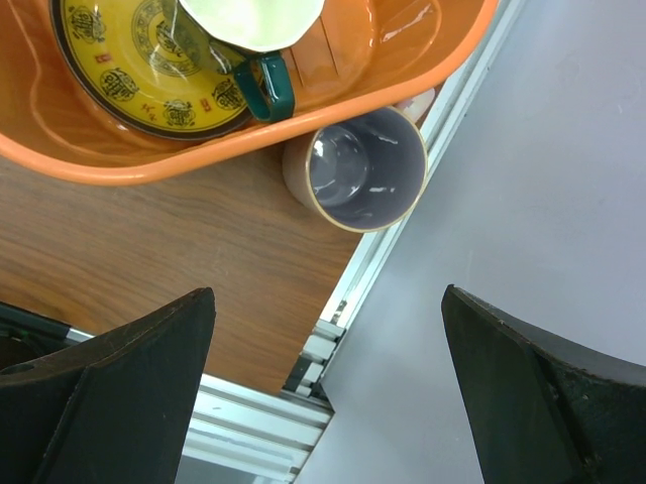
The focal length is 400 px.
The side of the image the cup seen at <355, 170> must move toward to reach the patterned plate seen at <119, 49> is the left.
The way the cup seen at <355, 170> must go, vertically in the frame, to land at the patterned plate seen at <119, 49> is up.
